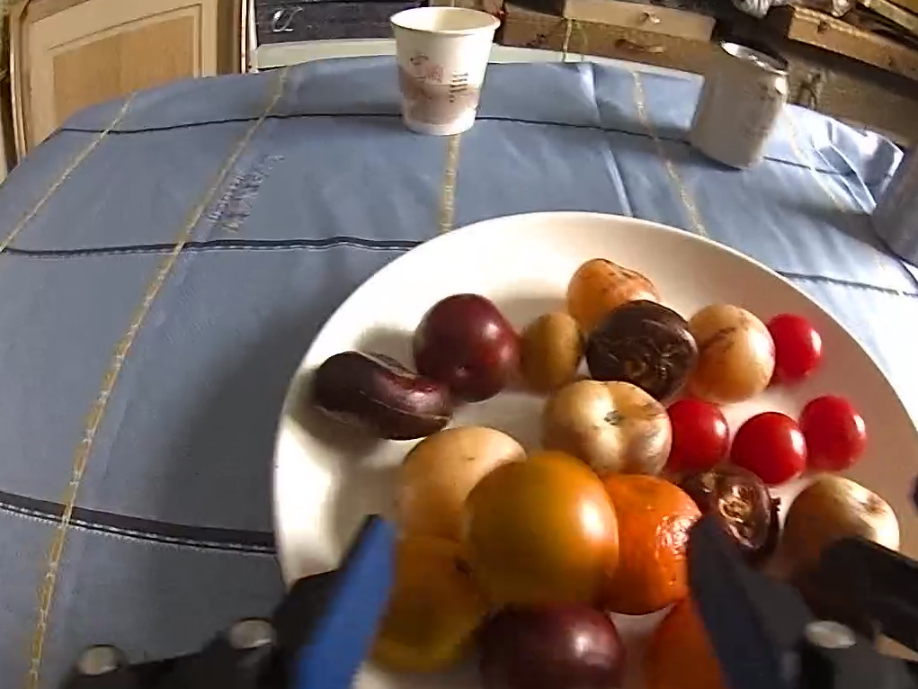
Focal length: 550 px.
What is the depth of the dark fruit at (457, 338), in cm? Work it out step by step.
Physical size ~ 3.8 cm
Opposite edges: (425, 316), (512, 376)
Size in the image = sqrt((512 - 425)**2 + (376 - 316)**2) = 106 px
Depth = focal length * physical size / size in the image = 550 * 3.8 / 106 = 19.7 cm
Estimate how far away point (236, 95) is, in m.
0.371
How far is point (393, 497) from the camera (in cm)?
18.3
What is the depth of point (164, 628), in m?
0.147
